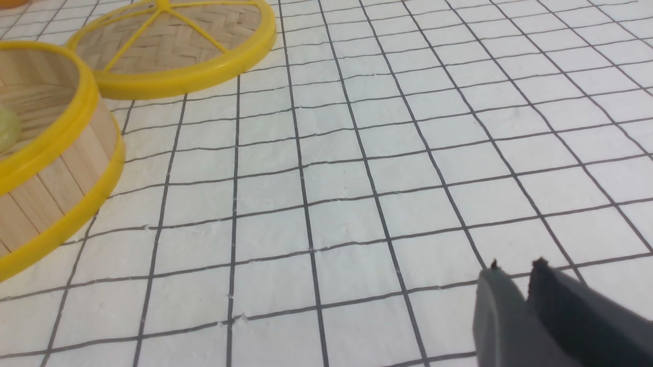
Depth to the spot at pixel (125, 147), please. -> 37.9 cm.
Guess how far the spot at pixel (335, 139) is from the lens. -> 37.1 cm.
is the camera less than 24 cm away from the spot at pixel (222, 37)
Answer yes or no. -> No.
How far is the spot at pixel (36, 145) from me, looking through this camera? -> 27.9 cm.
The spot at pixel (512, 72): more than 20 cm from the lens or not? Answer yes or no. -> Yes.
